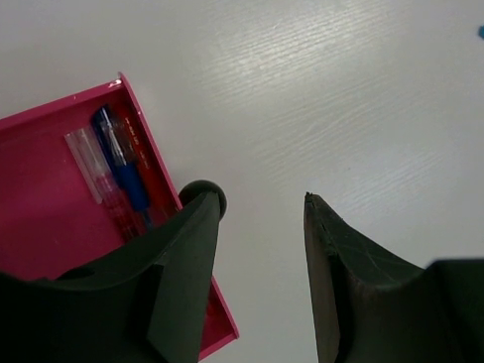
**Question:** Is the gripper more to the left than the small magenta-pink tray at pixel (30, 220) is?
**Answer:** No

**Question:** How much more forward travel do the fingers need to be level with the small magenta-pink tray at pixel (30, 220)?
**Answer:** 3.0 cm

